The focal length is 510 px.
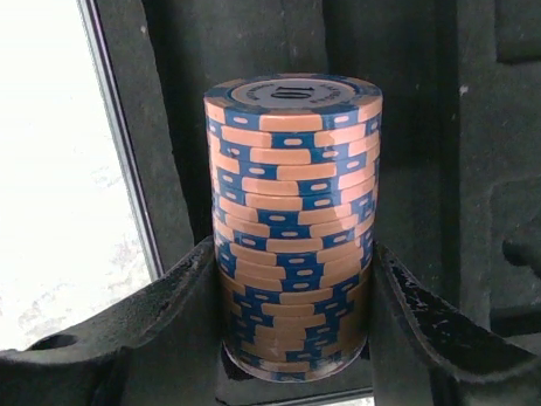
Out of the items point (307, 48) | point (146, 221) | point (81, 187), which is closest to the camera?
point (307, 48)

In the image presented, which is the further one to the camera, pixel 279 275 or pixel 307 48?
pixel 307 48

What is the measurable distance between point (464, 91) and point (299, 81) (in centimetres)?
6.2

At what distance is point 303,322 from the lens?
4.56 inches

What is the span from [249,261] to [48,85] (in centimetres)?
13.6

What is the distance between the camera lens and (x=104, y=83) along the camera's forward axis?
0.498 ft

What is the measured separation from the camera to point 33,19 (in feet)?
0.638

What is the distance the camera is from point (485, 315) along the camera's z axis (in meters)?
0.187

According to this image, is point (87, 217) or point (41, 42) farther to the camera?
point (87, 217)

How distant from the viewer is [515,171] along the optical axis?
164 mm

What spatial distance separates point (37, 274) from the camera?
237 mm

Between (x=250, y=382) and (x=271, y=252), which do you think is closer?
(x=271, y=252)

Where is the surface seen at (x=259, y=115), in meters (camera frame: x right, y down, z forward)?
(-0.002, -0.017, 0.097)

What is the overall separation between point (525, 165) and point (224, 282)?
111mm

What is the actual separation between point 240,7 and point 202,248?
8.1 centimetres

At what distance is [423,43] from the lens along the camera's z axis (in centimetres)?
16.5

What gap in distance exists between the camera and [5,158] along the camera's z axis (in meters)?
0.215

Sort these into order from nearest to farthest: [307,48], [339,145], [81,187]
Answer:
[339,145] → [307,48] → [81,187]

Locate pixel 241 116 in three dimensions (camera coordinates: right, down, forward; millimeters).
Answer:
(-5, -17, 99)

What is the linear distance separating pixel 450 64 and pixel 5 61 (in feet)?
0.539

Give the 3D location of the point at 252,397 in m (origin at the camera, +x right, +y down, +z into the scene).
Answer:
(-0.006, 0.075, 0.199)

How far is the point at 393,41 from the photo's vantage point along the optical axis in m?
0.167

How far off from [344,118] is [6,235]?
0.607ft
